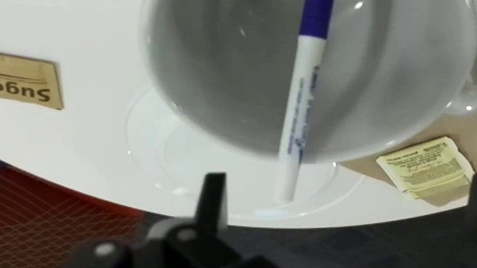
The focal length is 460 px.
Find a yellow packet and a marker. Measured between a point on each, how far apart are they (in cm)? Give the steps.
Yellow packet: at (428, 169), depth ≈ 34.3 cm
Marker: at (314, 46), depth ≈ 18.8 cm
Offset in the image plane ≈ 11.9 cm
Depth offset = 34.3 − 18.8 = 15.5 cm
Total distance = √(offset in the image plane² + depth offset²) = √(11.9² + 15.5²) = 19.5 cm
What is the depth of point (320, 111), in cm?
22.8
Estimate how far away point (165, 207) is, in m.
0.437
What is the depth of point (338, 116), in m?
0.222
